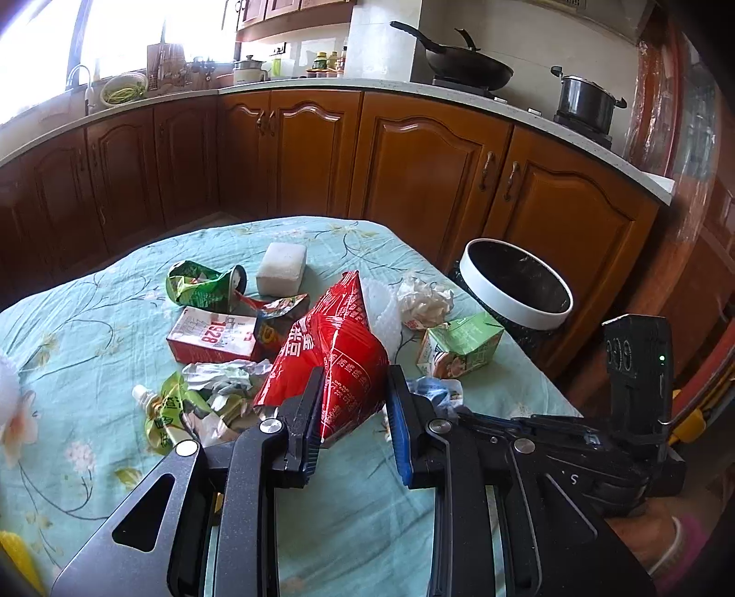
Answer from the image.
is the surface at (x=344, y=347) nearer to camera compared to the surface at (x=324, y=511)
Yes.
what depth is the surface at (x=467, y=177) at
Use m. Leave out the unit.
0.663
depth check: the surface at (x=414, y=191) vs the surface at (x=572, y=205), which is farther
surface at (x=414, y=191)
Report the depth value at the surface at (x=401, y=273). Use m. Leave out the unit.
0.383
